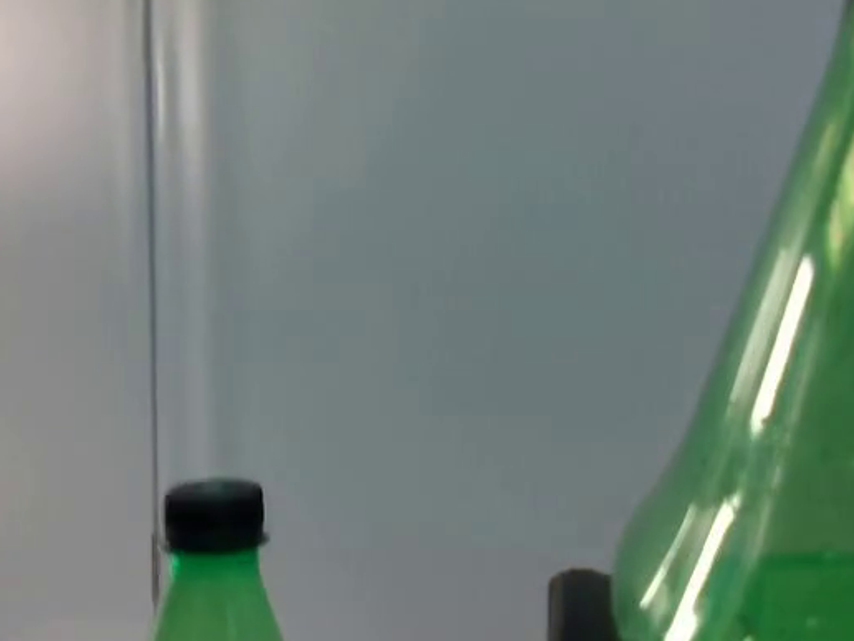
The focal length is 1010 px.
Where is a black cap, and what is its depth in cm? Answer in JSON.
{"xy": [215, 517], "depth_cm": 29.4}
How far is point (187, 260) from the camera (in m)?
0.560
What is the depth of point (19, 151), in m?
0.638
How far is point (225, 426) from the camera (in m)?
0.554
